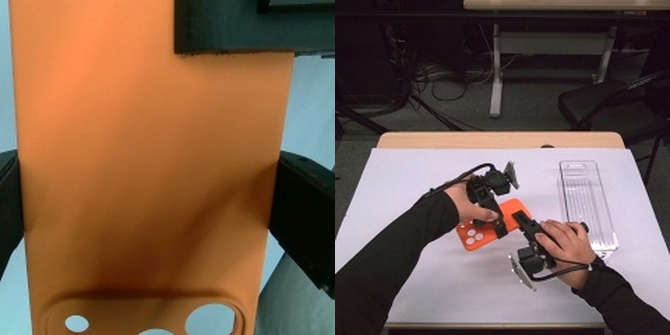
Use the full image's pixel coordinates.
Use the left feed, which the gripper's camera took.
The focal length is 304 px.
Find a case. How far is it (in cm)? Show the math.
Location: (144, 161)
Edge pixels: (20, 167), (275, 167)
Size in pixels = 275 - 20 = 255 px
True size: about 6.9 cm
Distance = focal length * true size / size in pixels = 304 * 6.9 / 255 = 8.2 cm
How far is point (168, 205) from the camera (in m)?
0.085
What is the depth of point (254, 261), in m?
0.090
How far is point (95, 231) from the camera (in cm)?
8.6
